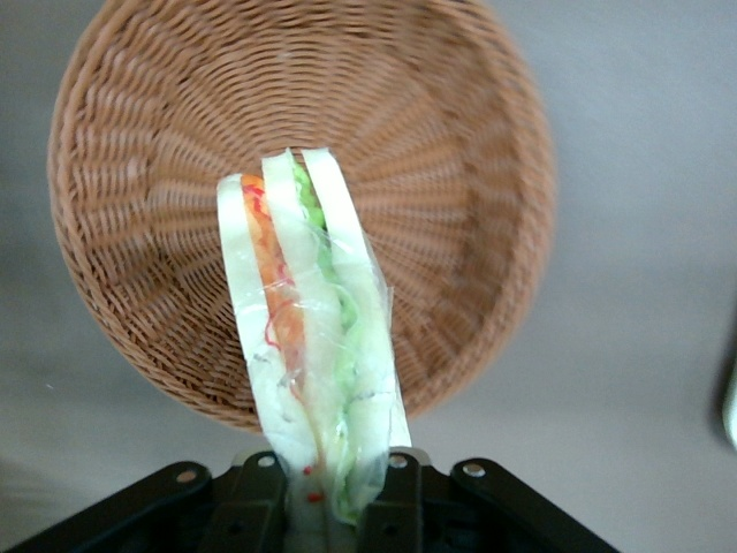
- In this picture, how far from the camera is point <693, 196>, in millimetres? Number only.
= 287
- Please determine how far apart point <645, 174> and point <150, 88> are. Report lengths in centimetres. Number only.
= 31.8
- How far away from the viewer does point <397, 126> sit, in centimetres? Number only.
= 27.6
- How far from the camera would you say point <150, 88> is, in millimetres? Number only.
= 275
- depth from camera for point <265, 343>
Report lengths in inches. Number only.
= 5.2
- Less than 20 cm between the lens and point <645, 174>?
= nope
